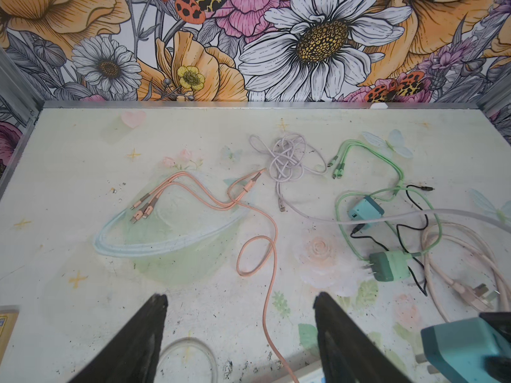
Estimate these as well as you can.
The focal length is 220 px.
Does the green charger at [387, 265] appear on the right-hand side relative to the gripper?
yes
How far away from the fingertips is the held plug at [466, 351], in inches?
7.0 in
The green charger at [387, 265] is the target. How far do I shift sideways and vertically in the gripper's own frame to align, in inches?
right by 9.2 in; down by 6.7 in
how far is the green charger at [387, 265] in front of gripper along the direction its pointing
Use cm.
18.5 cm
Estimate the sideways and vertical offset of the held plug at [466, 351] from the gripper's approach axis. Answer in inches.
right by 6.2 in; down by 3.0 in
